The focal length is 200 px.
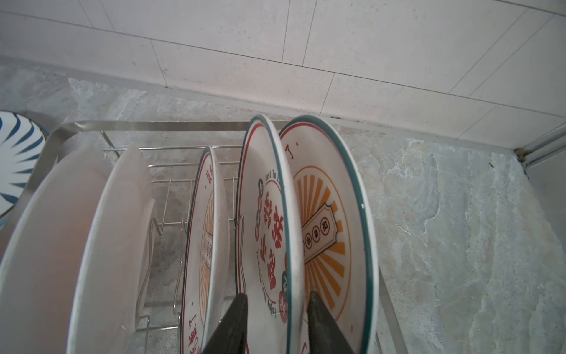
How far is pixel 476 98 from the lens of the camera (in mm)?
365

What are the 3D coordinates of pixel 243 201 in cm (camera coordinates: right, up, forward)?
(-3.1, -1.1, 21.4)

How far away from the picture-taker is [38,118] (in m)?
0.34

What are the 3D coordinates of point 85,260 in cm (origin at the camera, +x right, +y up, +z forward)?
(-8.8, -3.0, 9.4)

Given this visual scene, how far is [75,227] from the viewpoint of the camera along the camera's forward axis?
0.12 meters

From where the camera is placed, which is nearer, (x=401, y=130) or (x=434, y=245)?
(x=434, y=245)

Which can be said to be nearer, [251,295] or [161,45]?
[251,295]

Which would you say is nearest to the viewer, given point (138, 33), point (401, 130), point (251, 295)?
point (251, 295)

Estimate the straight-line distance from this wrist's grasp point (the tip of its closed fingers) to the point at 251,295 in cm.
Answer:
10.3

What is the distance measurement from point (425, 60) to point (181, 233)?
1.511 feet

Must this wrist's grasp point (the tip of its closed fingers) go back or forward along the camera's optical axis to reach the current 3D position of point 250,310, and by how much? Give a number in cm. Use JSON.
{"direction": "forward", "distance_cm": 8.6}

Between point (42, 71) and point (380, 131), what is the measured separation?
686 millimetres

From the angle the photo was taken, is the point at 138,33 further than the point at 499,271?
Yes

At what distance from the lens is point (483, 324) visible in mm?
269

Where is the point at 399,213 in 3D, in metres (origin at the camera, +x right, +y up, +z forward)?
(0.210, -0.035, 0.328)

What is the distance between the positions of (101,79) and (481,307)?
749 mm

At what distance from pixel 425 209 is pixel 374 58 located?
0.829ft

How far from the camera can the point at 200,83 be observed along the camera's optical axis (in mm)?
411

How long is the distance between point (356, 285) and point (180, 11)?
1.375 feet

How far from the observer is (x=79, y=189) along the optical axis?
0.13 m

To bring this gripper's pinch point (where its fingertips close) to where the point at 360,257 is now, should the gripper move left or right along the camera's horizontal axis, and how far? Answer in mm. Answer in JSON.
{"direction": "right", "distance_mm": 44}

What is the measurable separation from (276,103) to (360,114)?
18.3 centimetres

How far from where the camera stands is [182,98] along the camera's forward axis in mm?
394

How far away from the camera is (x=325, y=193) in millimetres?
130

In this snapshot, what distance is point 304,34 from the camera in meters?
0.32

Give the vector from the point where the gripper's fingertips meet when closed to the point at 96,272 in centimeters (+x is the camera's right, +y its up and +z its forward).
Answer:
(-8.6, 1.3, 0.4)

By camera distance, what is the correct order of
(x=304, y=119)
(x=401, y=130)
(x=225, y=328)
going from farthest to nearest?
(x=401, y=130) → (x=304, y=119) → (x=225, y=328)
